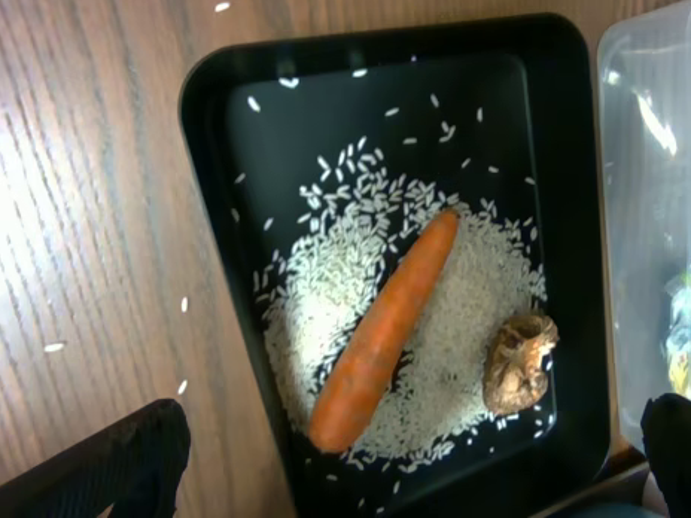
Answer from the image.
For alignment with the black tray at x=505, y=66, the direction of travel is right.
The side-to-side move that centers the gripper on the carrot at x=359, y=378 is 2.8 centimeters to the left.
The forward distance from the fingertips along the approach axis to the carrot at x=359, y=378 is 11.3 centimeters.
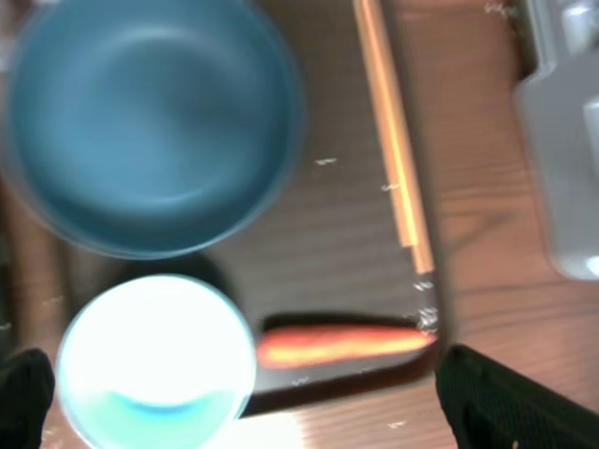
For alignment with the brown tray at x=330, y=257, the direction of travel is right.
The forward distance from the fingertips along the approach axis to the brown tray at x=330, y=257 is 21.2 centimeters.
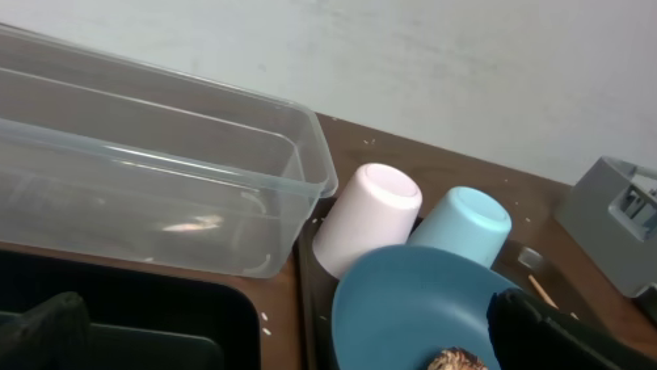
For alignment with the big blue plate at x=416, y=291, the direction of travel is right.
The forward distance from the fingertips along the approach axis to the light-blue cup at x=466, y=227 is 21.4 centimeters.
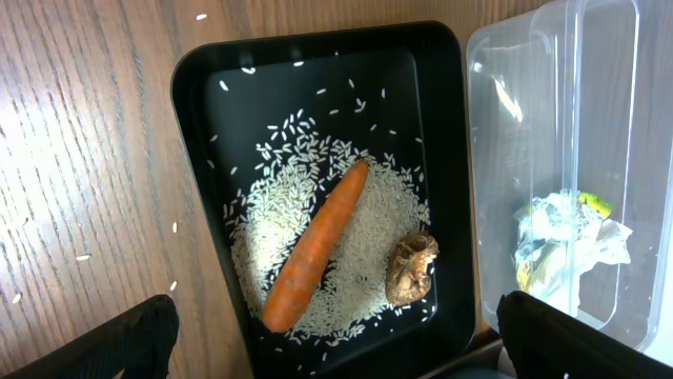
For alignment with the black tray at x=401, y=58, the direction of travel is right.
The forward distance from the fingertips along the approach axis to the black tray at x=401, y=58 is 20.5 centimeters.
